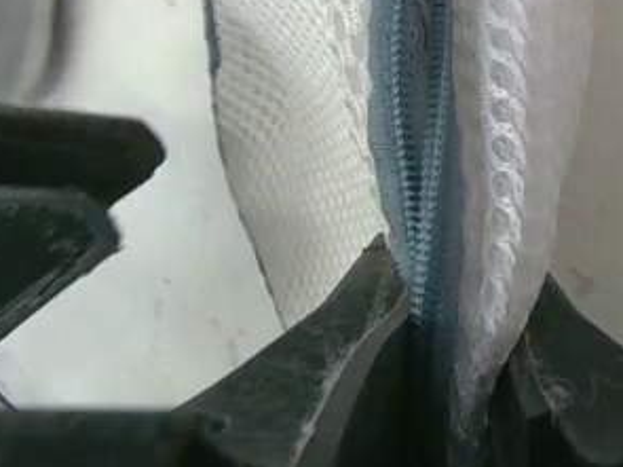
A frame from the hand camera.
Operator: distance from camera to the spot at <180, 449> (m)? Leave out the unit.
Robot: 0.040
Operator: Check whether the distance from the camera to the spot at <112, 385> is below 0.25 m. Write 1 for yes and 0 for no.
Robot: 0
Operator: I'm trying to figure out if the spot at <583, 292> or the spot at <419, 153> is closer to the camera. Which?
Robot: spot at <419, 153>
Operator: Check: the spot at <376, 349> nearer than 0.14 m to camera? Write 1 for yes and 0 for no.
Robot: 1
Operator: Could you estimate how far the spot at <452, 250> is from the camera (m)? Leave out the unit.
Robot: 0.097
